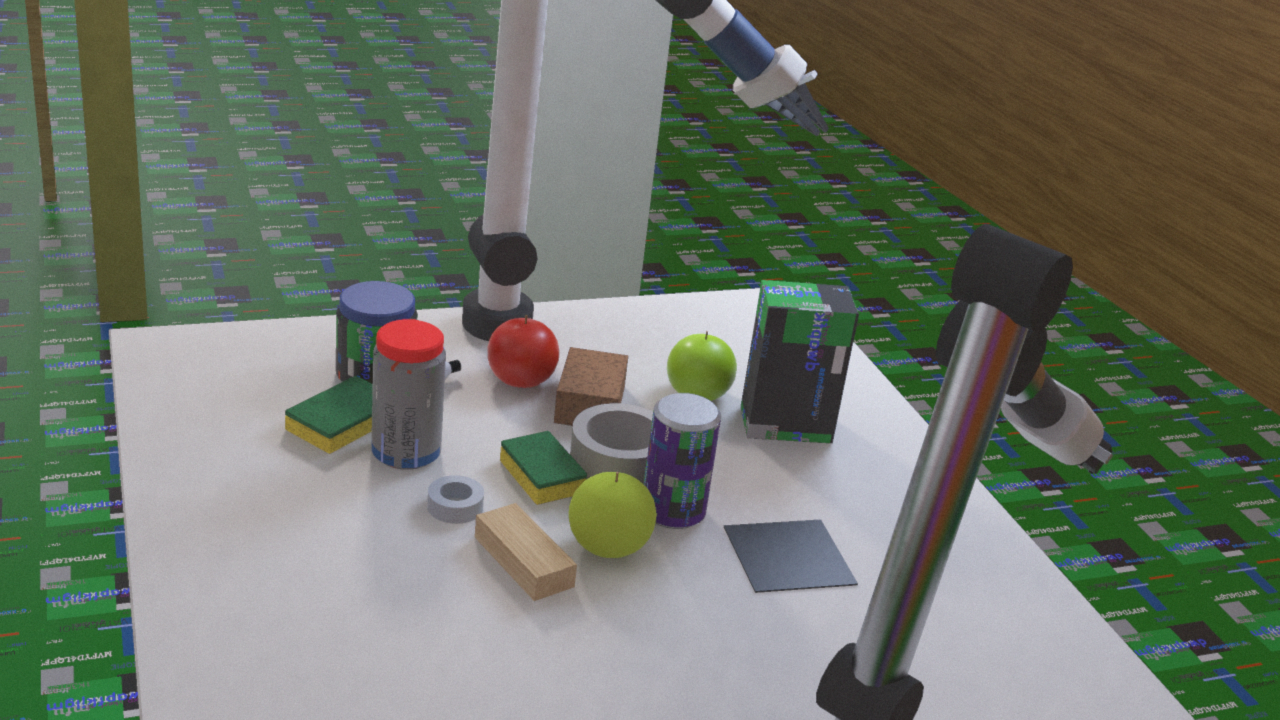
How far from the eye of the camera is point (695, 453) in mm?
1425

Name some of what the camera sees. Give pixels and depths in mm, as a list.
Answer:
- sponge (542, 466): 1497 mm
- box (589, 382): 1618 mm

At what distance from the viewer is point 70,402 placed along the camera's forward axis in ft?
10.415

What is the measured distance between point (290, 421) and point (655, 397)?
0.408 m

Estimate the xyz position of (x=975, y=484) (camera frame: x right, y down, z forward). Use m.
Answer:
(0.361, 0.134, 1.602)

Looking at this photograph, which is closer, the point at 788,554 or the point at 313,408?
the point at 788,554

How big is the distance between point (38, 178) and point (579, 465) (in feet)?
10.249

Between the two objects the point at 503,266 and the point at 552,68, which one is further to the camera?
the point at 552,68

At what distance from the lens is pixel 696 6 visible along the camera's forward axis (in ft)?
5.581

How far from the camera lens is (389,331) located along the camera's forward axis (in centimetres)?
146.8

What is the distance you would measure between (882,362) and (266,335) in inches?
88.85

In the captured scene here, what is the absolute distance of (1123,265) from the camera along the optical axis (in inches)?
161.97

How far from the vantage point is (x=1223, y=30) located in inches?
145.73

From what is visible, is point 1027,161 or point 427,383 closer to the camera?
point 427,383

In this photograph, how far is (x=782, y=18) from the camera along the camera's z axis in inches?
216.81

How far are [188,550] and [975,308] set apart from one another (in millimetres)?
754

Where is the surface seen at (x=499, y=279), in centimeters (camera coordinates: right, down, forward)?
(-16.2, -9.3, 171.9)

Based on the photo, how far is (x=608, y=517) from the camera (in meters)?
1.375
